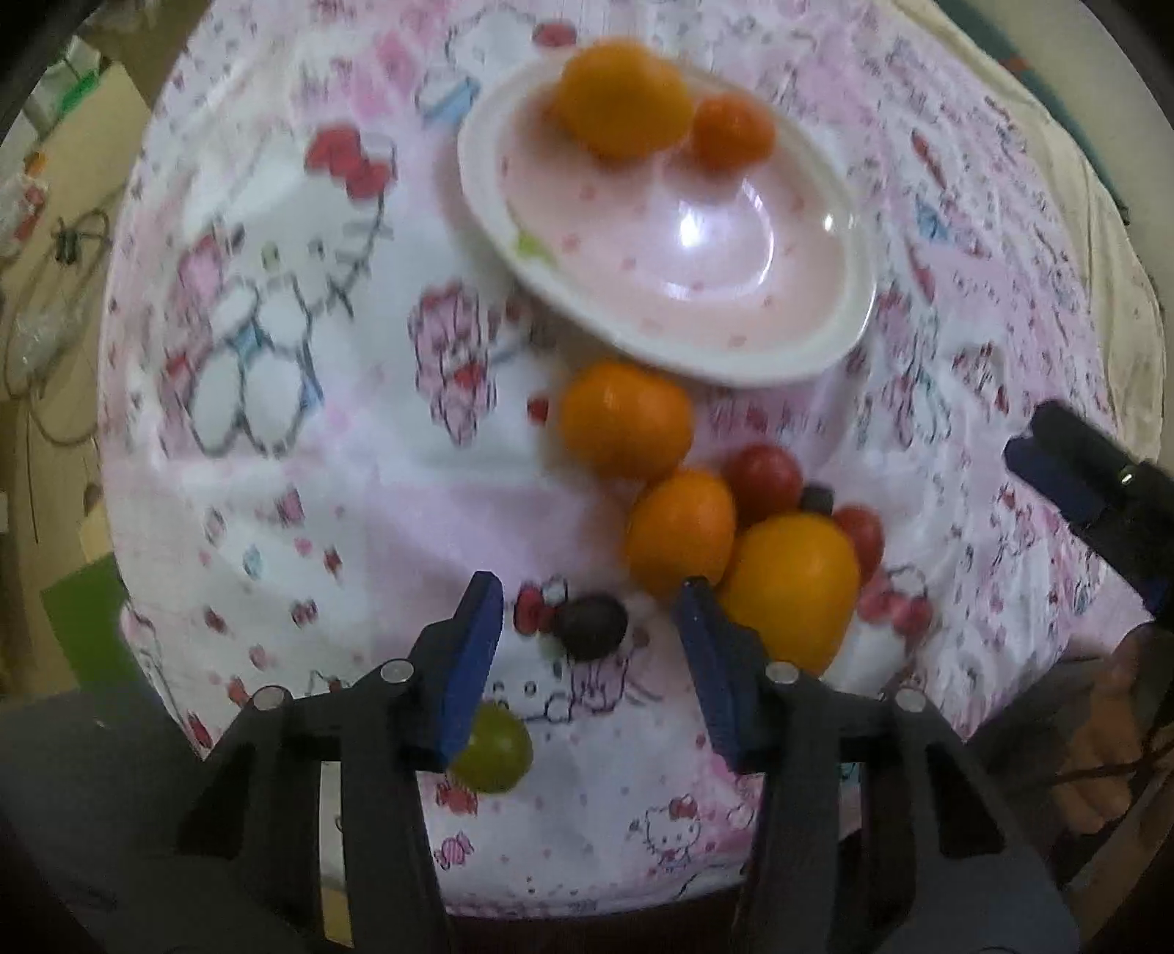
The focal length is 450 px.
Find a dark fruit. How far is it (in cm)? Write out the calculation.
Pixel: (588, 624)
Endpoints: (560, 642), (625, 609)
Apparent size = sqrt((625 - 560)^2 + (642 - 609)^2) = 73 px
Actual size: about 2.4 cm
Distance = focal length * actual size / apparent size = 450 * 2.4 / 73 = 14.8 cm
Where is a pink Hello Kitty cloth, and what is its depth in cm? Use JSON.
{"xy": [332, 385], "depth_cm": 12.5}
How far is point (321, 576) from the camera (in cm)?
11.8
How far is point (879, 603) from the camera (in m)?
0.171
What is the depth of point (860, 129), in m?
0.207
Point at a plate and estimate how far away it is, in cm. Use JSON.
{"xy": [727, 279], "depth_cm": 18.3}
